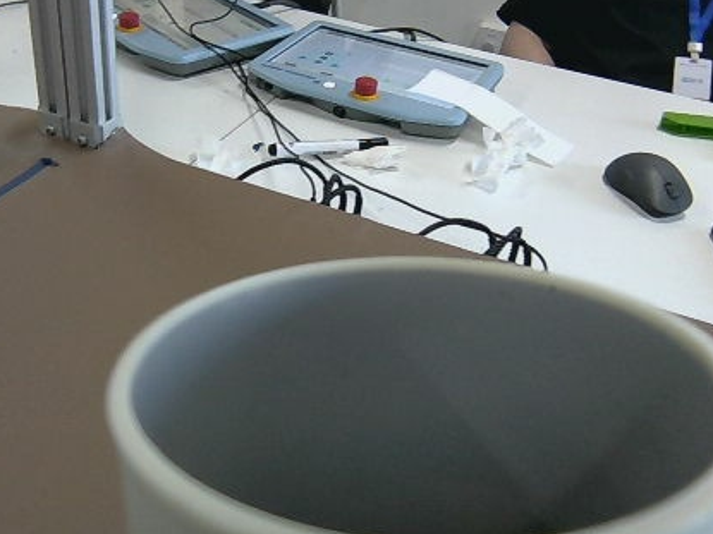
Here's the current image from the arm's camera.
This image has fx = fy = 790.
| camera depth of the surface at <253, 361> | 0.125 meters |
| the surface at <158, 258> camera range | 0.558 meters |
| range the surface at <487, 485> to the surface at <397, 445> | 0.016 meters |
| the surface at <363, 466> range from camera | 0.138 meters |
| 3D distance between the surface at <286, 284> and the surface at <158, 258> | 0.446 meters |
| the surface at <397, 445> depth value | 0.140 meters |
